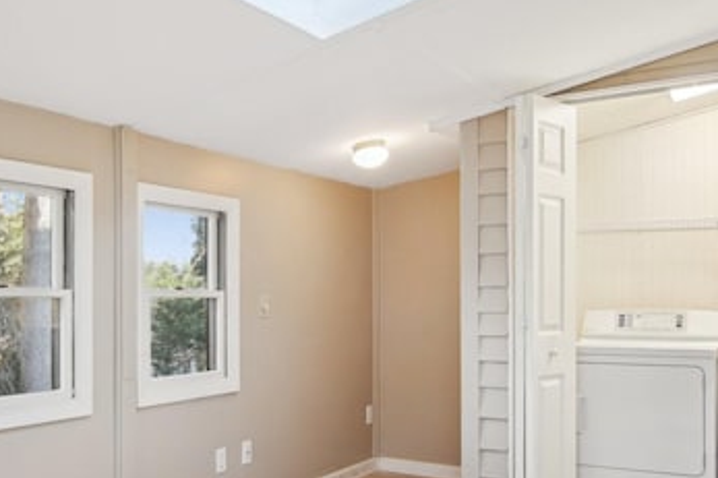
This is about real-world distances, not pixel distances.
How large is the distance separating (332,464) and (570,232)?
2244 millimetres

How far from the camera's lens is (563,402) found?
3970mm

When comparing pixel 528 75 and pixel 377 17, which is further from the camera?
pixel 528 75

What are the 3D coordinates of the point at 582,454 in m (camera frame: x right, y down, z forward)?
(1.14, 1.11, 4.18)

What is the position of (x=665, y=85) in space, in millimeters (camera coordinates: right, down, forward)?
(1411, -708, 3851)

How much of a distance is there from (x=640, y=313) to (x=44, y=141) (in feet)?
11.1

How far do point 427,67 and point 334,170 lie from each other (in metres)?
1.68

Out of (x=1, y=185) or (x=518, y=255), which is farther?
(x=518, y=255)

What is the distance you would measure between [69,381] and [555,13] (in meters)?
2.45

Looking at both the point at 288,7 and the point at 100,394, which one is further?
the point at 100,394

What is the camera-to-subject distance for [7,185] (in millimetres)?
3078

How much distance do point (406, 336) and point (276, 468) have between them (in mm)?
1486

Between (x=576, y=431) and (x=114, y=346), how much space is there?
7.71 ft

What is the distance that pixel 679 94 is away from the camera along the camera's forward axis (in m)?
4.42

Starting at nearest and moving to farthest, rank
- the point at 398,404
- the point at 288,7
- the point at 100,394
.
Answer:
the point at 288,7
the point at 100,394
the point at 398,404

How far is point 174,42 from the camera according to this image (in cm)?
282

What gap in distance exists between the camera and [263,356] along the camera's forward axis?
14.9 ft

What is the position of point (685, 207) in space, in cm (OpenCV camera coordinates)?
(193, -18, 492)

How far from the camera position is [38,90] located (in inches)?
117

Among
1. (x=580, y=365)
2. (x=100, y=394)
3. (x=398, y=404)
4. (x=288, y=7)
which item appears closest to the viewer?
(x=288, y=7)

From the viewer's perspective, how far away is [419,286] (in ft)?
18.4

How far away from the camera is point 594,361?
4.19 metres

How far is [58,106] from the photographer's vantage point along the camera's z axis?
318cm
